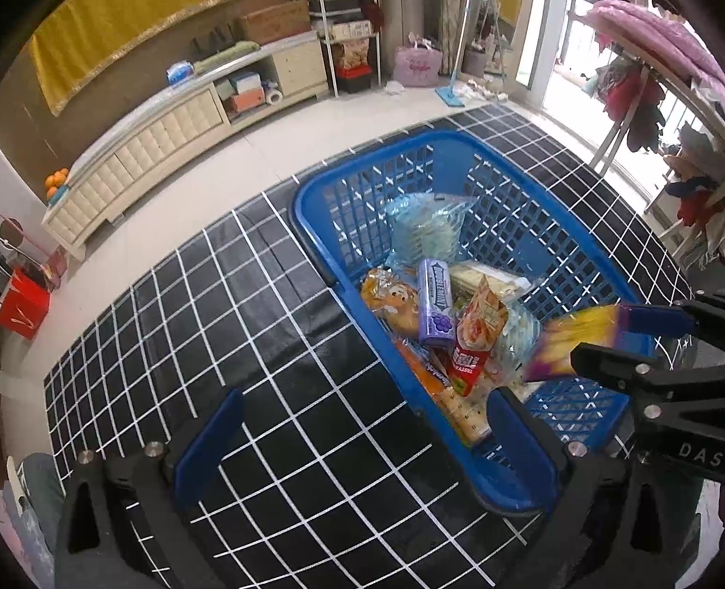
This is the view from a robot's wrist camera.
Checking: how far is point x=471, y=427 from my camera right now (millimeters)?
207
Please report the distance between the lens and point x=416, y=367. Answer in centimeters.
23.5
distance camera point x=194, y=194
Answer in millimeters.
1058
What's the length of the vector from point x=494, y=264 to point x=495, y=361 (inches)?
4.4
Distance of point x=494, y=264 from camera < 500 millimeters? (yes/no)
Yes
